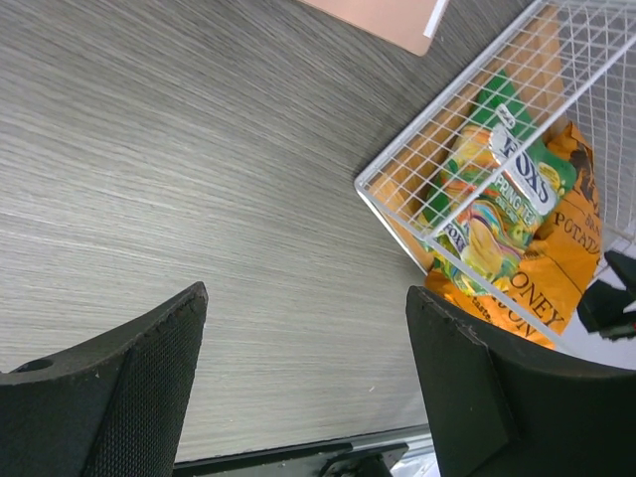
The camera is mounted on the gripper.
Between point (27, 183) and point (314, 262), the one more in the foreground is point (27, 183).
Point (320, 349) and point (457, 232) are 18.3 centimeters apart.
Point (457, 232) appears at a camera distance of 29.7 centimeters.
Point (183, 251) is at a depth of 25.3 centimeters.
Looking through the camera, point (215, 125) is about 21.8 centimeters away.
